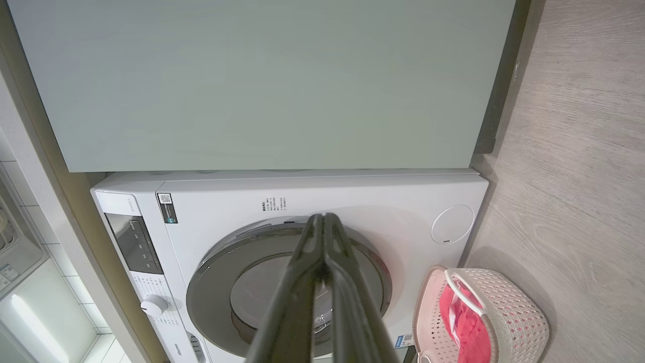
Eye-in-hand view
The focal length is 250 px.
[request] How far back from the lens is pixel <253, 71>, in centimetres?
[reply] 41
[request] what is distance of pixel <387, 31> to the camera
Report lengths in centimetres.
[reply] 41
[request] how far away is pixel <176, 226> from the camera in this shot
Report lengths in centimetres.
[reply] 51
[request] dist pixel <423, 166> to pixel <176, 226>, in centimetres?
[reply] 54
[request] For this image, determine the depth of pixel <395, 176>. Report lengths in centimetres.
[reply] 55
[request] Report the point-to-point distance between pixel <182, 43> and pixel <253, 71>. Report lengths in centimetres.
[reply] 11
